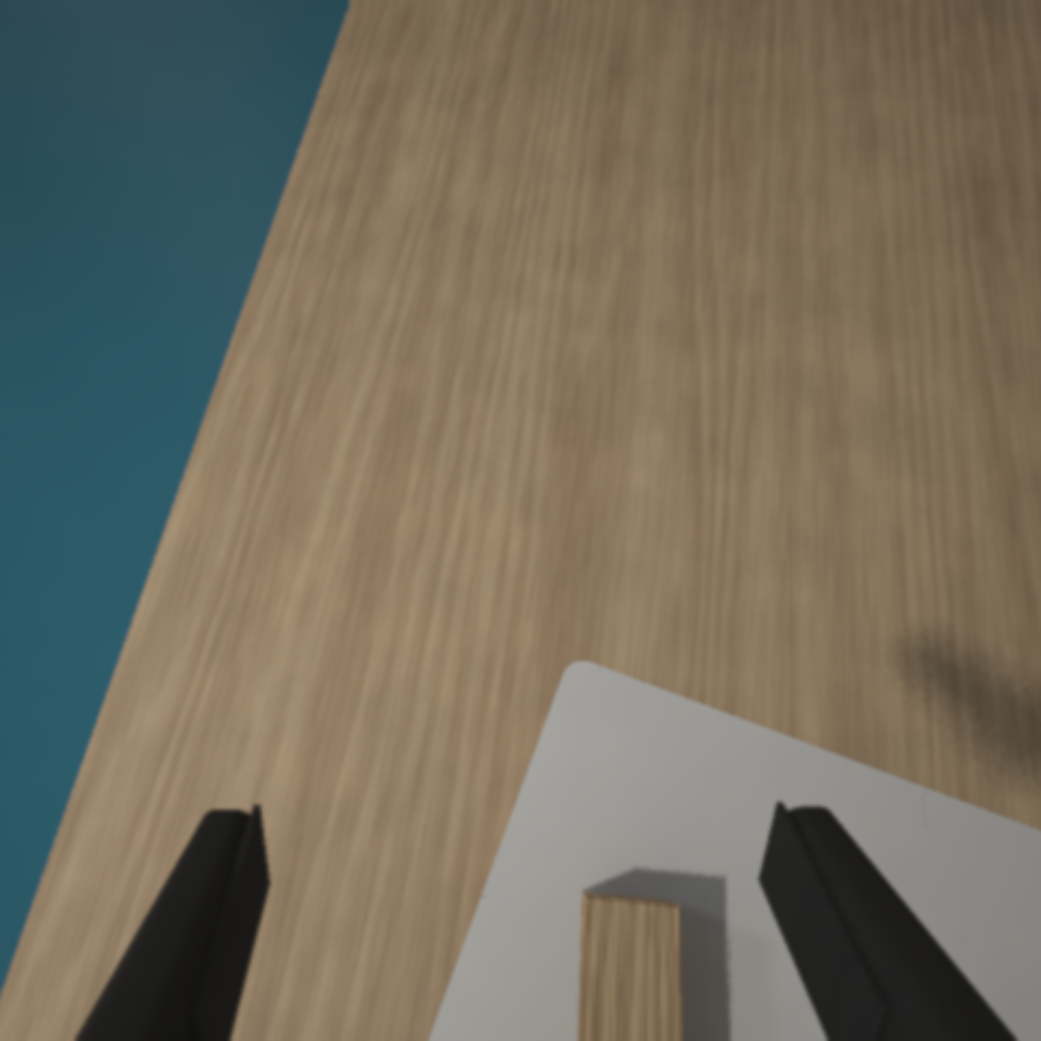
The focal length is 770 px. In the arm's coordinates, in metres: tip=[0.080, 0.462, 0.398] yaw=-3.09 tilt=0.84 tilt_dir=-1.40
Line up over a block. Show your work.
Block: pixel (630, 970)
Spot straight below the gripper: (548, 850)
Gap right in the image ≈ 0.034 m
Gap up in the image ≈ -0.049 m
Image right, in the arm's axes = (cos(yaw), sin(yaw)) = (cos(-3.09), sin(-3.09)) = (-0.999, -0.052)
Image up, in the arm's axes = (-sin(yaw), cos(yaw)) = (0.052, -0.999)
Move = gap right · image right + gap up · image up = 0.034 · (-0.999, -0.052) + (-0.049) · (0.052, -0.999) = (-0.037, 0.047) m
Goal = tip + move = (0.080, 0.462) + (-0.037, 0.047) = (0.043, 0.509) m
Distance to move = √((-0.037)² + 0.047²) = 0.060 m
Lined up before moving (within 0.02 m)? 0.060 ≥ 0.02, so no
